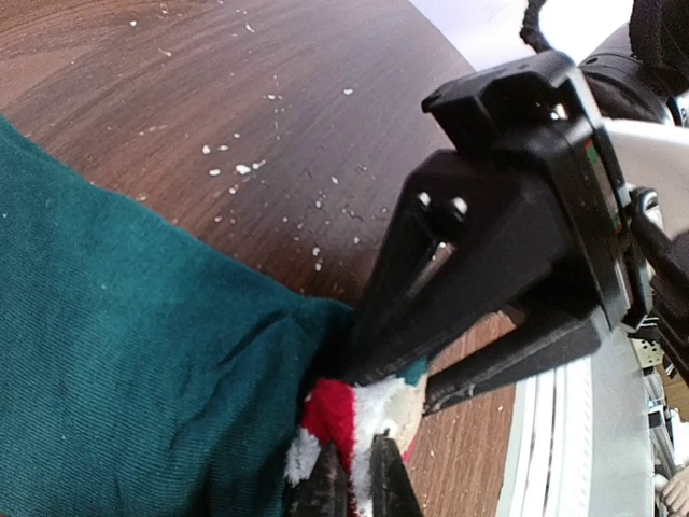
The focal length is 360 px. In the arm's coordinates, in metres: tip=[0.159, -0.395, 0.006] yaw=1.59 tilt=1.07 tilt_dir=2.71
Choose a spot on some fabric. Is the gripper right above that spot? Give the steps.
Fabric: pixel (156, 358)
Spot straight below the gripper: (357, 453)
Gap right in the picture ~ -0.056 m
Gap up in the picture ~ 0.020 m
Picture right, in the arm's axes = (cos(yaw), sin(yaw)) = (cos(1.59), sin(1.59)) = (-0.019, 1.000)
Picture up, in the arm's axes = (-sin(yaw), cos(yaw)) = (-1.000, -0.019)
Move = gap right * picture right + gap up * picture up = -0.056 * (-0.019, 1.000) + 0.020 * (-1.000, -0.019) = (-0.019, -0.056) m
Target = tip + move = (0.159, -0.395) + (-0.019, -0.056) = (0.140, -0.451) m
Length of the move = sqrt((-0.019)**2 + (-0.056)**2) = 0.059 m
Lined up (within 0.02 m)? 0.059 >= 0.02, so no
